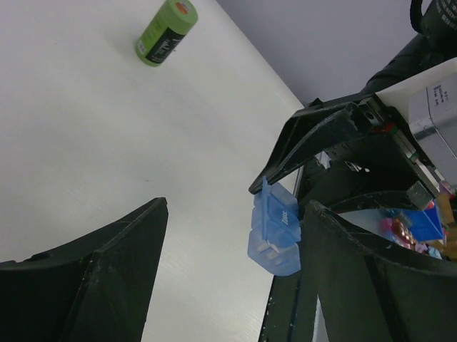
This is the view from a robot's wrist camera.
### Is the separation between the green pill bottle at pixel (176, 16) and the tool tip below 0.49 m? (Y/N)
Y

